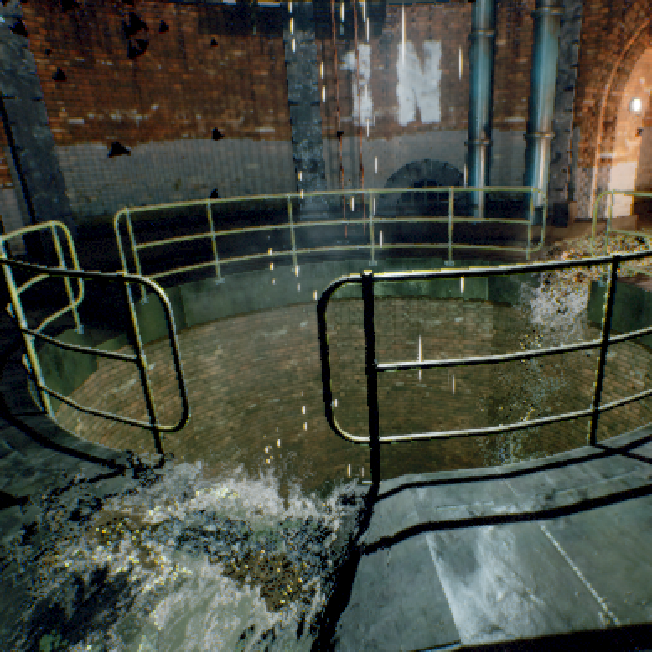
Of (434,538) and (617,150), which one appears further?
(617,150)

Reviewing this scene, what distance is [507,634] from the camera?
1975mm

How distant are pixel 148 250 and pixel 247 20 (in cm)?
521

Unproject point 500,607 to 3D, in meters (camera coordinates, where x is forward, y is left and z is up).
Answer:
(2.11, -0.74, -1.20)

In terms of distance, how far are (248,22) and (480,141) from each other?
212 inches

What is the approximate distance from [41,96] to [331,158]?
18.8ft

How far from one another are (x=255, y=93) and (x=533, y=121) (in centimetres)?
594

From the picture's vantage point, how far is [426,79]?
12279 mm

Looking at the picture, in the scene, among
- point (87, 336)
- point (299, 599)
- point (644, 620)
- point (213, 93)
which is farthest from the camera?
point (213, 93)

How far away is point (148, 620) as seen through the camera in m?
2.67

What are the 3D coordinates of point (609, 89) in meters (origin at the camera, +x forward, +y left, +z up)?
(10.49, -5.56, 4.57)

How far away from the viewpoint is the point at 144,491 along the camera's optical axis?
333 centimetres

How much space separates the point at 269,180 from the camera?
12932mm

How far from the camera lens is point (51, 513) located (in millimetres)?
3108

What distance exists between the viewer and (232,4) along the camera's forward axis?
11.8m

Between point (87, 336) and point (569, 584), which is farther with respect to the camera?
point (87, 336)

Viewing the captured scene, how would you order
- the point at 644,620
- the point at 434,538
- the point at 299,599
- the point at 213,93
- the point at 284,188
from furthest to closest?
the point at 284,188
the point at 213,93
the point at 299,599
the point at 434,538
the point at 644,620

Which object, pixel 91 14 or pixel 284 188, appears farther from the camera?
pixel 284 188

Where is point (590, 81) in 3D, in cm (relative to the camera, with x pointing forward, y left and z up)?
(1056, -522, 475)

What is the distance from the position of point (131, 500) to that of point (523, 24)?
1189 cm

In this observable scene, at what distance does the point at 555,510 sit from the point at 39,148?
10609 millimetres

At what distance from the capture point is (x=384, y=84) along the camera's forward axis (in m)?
12.5

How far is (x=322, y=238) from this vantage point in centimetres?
1224
